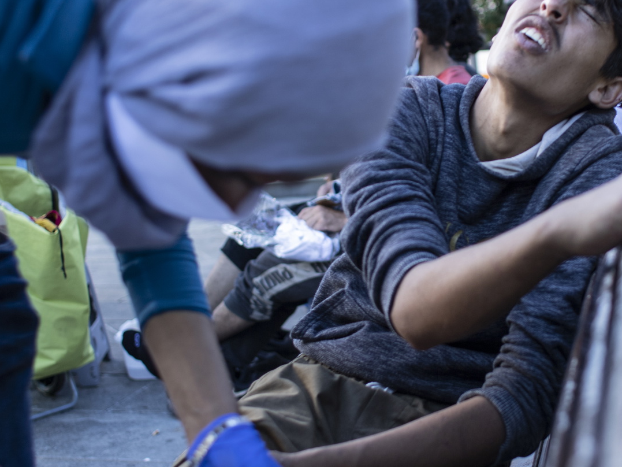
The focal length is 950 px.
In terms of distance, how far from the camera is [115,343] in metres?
4.88

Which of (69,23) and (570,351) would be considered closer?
(69,23)

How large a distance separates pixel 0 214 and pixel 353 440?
786 mm

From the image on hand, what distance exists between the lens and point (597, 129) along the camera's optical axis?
209 centimetres

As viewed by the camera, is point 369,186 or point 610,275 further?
point 369,186

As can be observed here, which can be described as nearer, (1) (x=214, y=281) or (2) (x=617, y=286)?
(2) (x=617, y=286)

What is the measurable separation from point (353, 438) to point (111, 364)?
122 inches

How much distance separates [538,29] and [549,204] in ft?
1.40

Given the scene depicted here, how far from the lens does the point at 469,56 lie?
5.68 metres

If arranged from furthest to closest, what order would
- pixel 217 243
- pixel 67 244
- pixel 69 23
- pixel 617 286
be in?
1. pixel 217 243
2. pixel 67 244
3. pixel 617 286
4. pixel 69 23

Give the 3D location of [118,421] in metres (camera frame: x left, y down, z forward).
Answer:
(0.81, 0.79, 3.97)

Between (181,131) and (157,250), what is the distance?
0.56 m

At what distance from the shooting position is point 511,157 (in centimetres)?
213

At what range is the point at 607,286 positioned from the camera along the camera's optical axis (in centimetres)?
137

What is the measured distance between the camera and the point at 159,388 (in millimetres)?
4391

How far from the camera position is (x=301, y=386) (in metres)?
2.00

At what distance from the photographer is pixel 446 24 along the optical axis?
506 centimetres

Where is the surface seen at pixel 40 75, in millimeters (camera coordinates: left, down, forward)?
(296, -172, 1058)

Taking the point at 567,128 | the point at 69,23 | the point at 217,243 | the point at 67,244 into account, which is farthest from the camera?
the point at 217,243

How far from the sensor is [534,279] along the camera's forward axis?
1.63 metres

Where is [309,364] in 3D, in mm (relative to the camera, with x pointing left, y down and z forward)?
(2, 289, 2080)

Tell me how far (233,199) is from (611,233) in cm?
61

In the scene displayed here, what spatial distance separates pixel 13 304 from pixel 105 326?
3.73 metres
